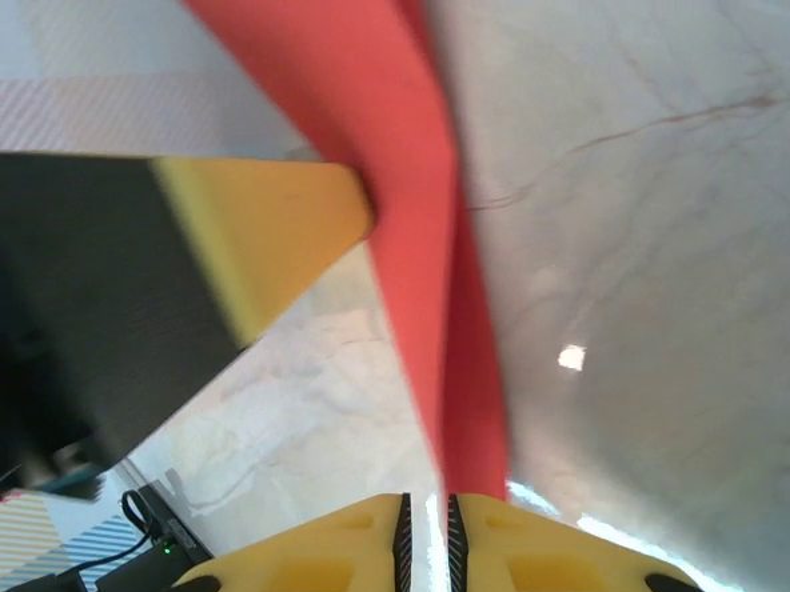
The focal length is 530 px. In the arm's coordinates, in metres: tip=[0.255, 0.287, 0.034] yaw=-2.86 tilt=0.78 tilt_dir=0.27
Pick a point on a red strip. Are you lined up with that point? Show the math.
Red strip: at (344, 67)
Spot straight below the gripper: (508, 456)
Offset right in the image ≈ -0.039 m
Offset up in the image ≈ 0.073 m
Image right, in the arm's axes = (cos(yaw), sin(yaw)) = (cos(-2.86), sin(-2.86)) = (-0.961, -0.278)
Image up, in the arm's axes = (-sin(yaw), cos(yaw)) = (0.278, -0.961)
Move = offset right × image right + offset up × image up = -0.039 × (-0.961, -0.278) + 0.073 × (0.278, -0.961) = (0.058, -0.059) m
Target = tip + move = (0.255, 0.287) + (0.058, -0.059) = (0.313, 0.228) m
Distance to move = √(0.058² + (-0.059)²) = 0.083 m
Lined up (within 0.02 m)? 0.083 ≥ 0.02, so no
